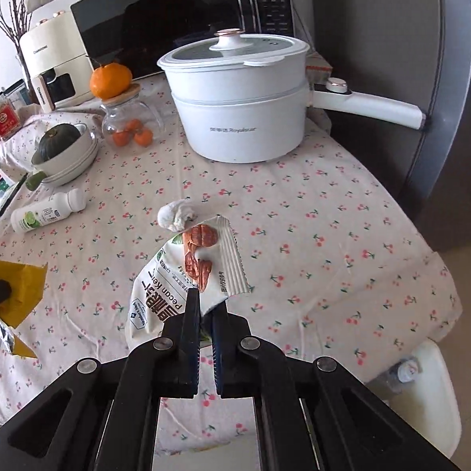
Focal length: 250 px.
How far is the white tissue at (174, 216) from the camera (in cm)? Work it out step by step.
Actual size ≈ 4.7 cm
Edge pixels: (159, 224), (191, 208)
Size in pixels = √((191 - 159)² + (224 - 208)²) = 36 px
Depth = focal length × actual size / size in pixels = 250 × 4.7 / 36 = 32.6 cm
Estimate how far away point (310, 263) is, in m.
0.258
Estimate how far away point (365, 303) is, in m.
0.211
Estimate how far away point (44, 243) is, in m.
0.364
